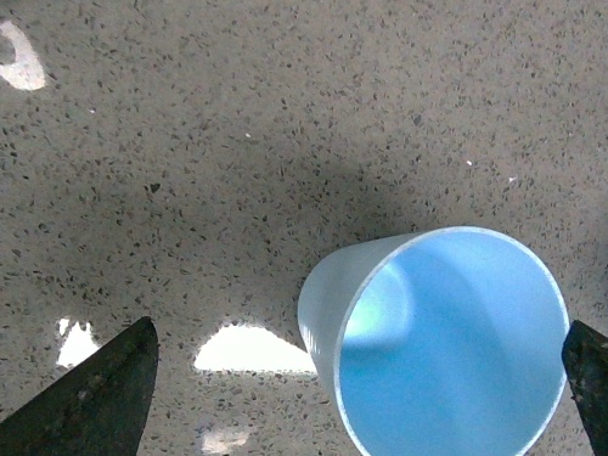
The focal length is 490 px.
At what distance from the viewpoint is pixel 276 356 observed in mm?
210

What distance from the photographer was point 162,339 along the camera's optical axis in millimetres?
196

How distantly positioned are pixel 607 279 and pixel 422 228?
0.116 m

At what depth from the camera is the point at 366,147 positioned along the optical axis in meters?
0.220

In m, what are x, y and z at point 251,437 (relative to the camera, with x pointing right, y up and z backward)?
(-0.023, -0.091, -0.207)

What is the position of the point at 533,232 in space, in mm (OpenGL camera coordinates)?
(117, -3, -245)

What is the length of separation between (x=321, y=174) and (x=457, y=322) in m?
0.084

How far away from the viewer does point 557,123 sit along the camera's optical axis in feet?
0.819

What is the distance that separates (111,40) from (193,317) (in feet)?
0.372

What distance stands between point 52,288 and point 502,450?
16.8 centimetres

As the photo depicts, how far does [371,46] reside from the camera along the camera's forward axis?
221mm

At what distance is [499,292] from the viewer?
16.0 cm

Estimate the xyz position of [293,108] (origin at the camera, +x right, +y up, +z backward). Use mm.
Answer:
(-4, 51, -211)

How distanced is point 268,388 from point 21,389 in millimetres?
96

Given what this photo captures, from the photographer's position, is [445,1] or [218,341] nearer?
[218,341]

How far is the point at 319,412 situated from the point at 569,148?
0.185 metres

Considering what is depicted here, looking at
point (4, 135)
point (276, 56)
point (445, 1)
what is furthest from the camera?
point (445, 1)

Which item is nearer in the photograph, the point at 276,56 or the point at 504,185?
the point at 276,56

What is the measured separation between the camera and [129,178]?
0.192 metres

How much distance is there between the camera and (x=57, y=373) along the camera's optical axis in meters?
0.185

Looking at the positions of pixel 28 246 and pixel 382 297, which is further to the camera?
pixel 382 297

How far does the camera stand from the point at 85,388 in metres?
0.076

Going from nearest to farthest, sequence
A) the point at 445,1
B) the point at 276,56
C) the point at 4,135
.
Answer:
the point at 4,135, the point at 276,56, the point at 445,1
